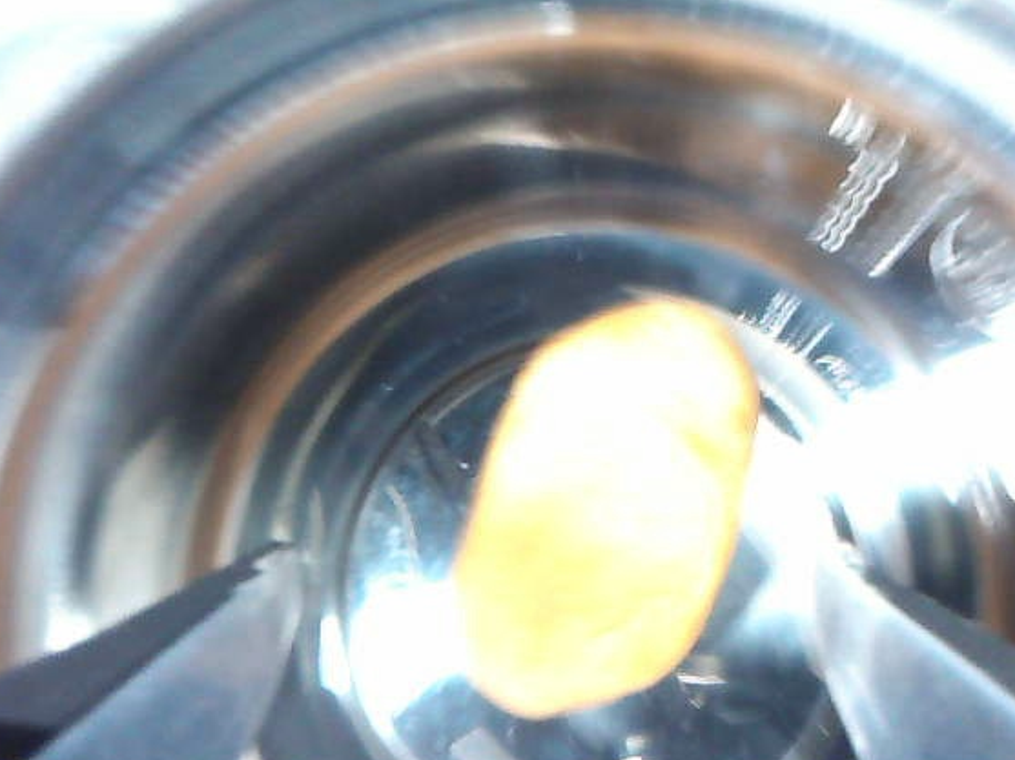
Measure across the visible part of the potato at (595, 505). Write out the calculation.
Physical size ≈ 5.0 cm
Endpoints: (480, 473), (734, 544)
Size in pixels = √((734 - 480)² + (544 - 473)²) = 264 px
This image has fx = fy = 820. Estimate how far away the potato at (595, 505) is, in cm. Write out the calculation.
Depth = focal length × physical size / size in pixels = 820 × 5.0 / 264 = 15.5 cm
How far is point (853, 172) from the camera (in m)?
0.16
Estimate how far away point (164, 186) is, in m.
0.15
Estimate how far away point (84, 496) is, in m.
0.16
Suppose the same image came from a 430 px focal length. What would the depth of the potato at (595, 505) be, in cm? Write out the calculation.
Depth = focal length × physical size / size in pixels = 430 × 5.0 / 264 = 8.1 cm
